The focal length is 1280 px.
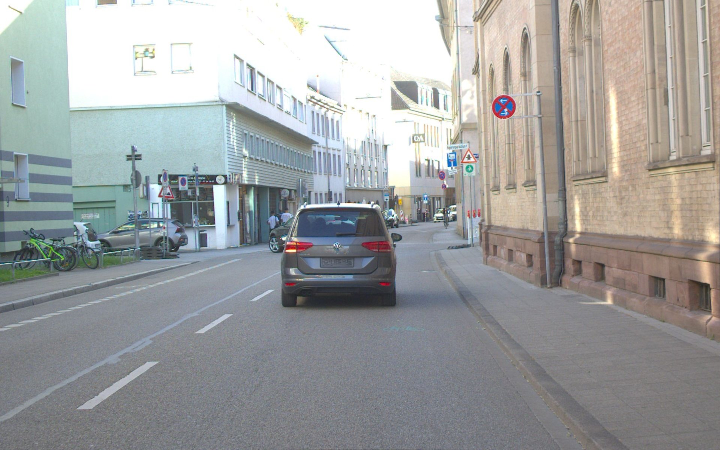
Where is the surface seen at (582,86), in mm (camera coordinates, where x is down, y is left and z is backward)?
(-2109, -3583, -20436)

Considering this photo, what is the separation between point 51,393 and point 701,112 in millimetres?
7331

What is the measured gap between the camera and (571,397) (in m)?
9.90

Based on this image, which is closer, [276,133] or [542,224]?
[542,224]

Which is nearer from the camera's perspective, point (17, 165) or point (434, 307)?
point (434, 307)

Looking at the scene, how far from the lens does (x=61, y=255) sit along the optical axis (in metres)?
35.9

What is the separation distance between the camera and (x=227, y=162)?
184 ft

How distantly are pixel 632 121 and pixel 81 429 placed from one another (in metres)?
9.94

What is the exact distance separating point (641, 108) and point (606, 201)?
2835 mm

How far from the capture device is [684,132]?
1496 cm

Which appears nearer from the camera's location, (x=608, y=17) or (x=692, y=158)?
(x=692, y=158)

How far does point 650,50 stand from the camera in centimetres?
1556

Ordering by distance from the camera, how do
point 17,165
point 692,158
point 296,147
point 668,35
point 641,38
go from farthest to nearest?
point 296,147, point 17,165, point 641,38, point 668,35, point 692,158

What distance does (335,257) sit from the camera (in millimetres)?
18832

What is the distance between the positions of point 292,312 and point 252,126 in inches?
1661

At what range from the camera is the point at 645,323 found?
14.6 meters

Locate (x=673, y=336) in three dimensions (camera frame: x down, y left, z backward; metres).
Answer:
(1.18, -3.21, -13.06)

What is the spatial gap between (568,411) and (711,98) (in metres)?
5.52

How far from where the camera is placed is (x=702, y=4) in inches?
535

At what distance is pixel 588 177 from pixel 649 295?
4476 mm

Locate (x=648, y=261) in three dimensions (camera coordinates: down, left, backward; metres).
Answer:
(0.50, -3.56, -15.70)

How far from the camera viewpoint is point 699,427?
8.14 m

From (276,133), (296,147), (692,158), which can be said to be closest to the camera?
(692,158)
